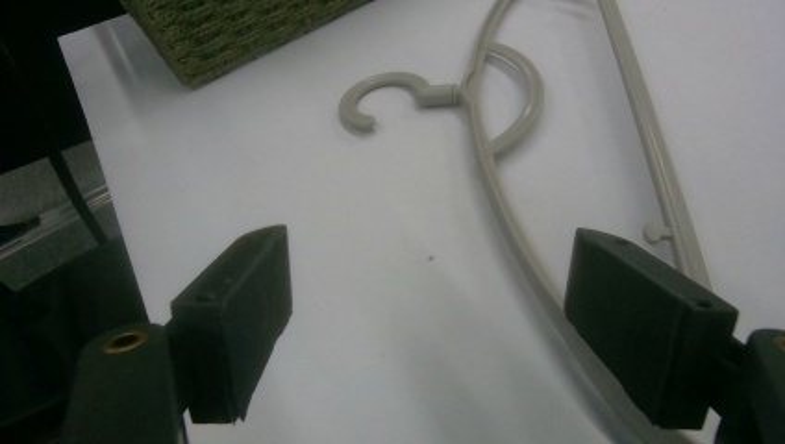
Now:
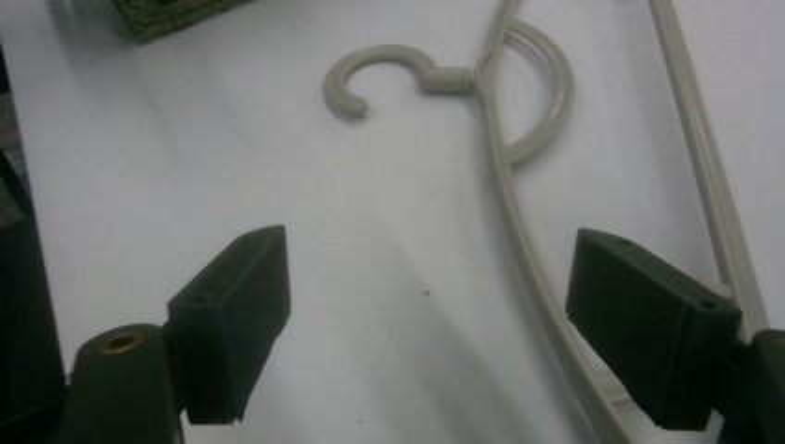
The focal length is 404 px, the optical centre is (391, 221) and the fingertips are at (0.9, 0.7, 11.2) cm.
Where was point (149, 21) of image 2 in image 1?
[194, 73]
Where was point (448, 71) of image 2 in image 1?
[440, 87]
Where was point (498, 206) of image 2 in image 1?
[486, 191]
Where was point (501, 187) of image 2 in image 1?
[486, 174]
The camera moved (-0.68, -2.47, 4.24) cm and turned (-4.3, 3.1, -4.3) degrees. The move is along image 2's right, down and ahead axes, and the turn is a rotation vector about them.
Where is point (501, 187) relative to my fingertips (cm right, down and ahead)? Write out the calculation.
Match in image 1: (486, 174)
Lens distortion: small
Without the rotation = (486, 174) rotated by (4.3, -3.1, 4.3) degrees = (468, 150)
Disparity in y = 150 − 187 = -37 px
Pixels from centre = 150 − 221 = -71 px
Depth = (focal length × move down − pixels from centre × move ahead) / disparity = (404 × (-2.47) − (-71) × 4.24) / (-37) = (-997.88 − (-301.04)) / (-37) = -696.84 / (-37) = 18.8 cm
Right of the camera = (x − centre x) × depth / focal length = (501 − 391) × 18.8 / 404 = 5.1 cm
Down from the camera = (y − centre y) × depth / focal length = (187 − 221) × 18.8 / 404 = -1.6 cm
Offset = (right, down, depth) − fingertips = (5.1, -1.6, 18.8) − (0.9, 0.7, 11.2) = (4.2, -2.3, 7.6) cm
Between the fingers? no
